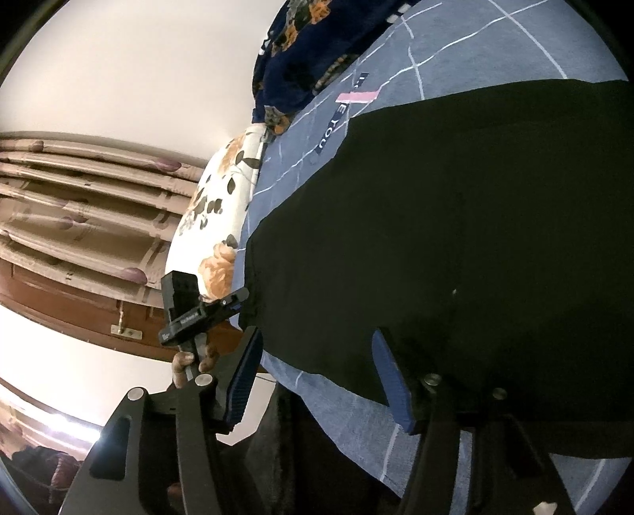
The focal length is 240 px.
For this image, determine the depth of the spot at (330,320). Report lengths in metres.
~0.186 metres.
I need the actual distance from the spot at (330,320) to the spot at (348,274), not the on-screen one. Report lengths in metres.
~0.039 metres.
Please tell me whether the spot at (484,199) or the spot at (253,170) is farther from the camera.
The spot at (253,170).
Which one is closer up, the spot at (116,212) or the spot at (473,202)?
The spot at (473,202).
